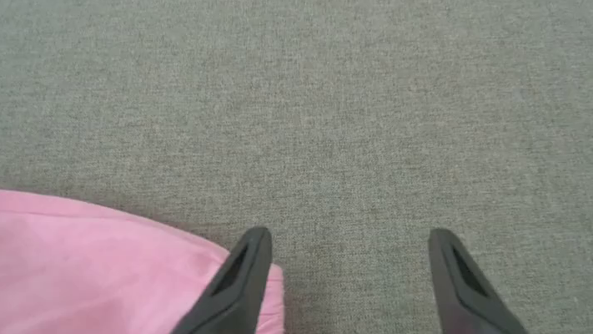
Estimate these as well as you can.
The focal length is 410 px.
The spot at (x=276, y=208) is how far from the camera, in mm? 199
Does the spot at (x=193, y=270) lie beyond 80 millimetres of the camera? Yes
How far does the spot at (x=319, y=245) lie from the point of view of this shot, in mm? 188
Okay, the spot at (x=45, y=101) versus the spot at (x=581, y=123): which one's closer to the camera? spot at (x=581, y=123)
